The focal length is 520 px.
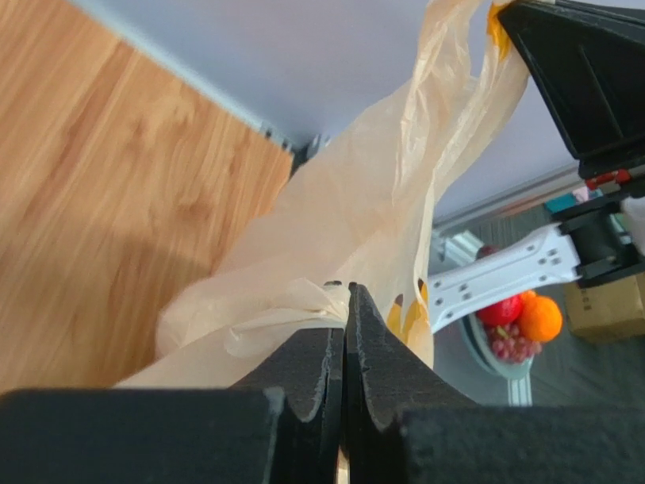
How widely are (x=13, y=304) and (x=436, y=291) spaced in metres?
0.390

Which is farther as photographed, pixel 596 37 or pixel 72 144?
pixel 72 144

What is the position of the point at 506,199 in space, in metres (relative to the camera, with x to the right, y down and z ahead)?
(0.303, -0.070, 0.831)

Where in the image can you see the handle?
(311, 297)

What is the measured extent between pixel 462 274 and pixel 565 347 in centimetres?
294.7

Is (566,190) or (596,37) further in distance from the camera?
(566,190)

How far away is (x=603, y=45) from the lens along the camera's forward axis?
210 millimetres

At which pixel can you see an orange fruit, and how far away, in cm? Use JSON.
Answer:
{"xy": [540, 317], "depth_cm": 83.7}

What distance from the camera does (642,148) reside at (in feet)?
0.722

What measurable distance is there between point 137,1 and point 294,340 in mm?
650

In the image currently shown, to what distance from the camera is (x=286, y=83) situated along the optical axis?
0.708 m

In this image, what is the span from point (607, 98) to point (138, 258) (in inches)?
17.40

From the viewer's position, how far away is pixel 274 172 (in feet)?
2.285

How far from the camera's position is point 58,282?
467 mm

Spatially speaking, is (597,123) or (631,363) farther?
(631,363)

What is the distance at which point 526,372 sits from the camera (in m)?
0.903

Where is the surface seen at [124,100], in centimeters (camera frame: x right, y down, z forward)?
(-21.6, -15.6, 57.1)

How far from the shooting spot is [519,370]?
0.890 meters

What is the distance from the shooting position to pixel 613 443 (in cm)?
3.2
